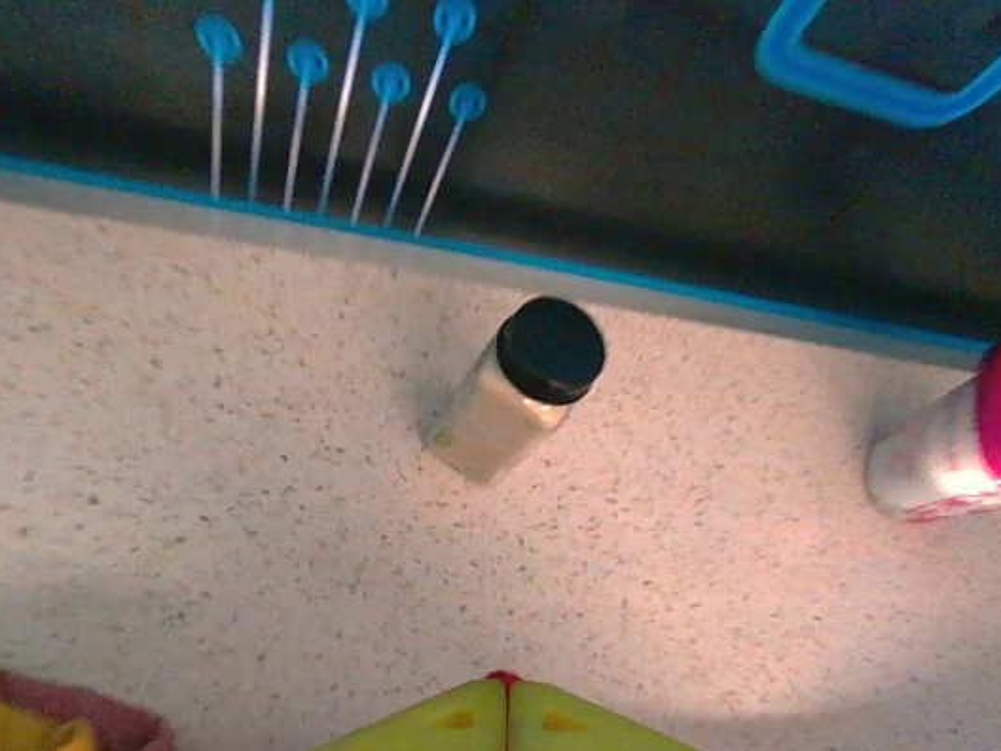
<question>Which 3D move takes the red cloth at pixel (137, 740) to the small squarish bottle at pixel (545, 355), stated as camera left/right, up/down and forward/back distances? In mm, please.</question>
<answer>152 mm right; 144 mm up; 13 mm forward</answer>
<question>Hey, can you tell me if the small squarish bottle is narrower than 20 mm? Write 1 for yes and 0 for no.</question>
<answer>0</answer>
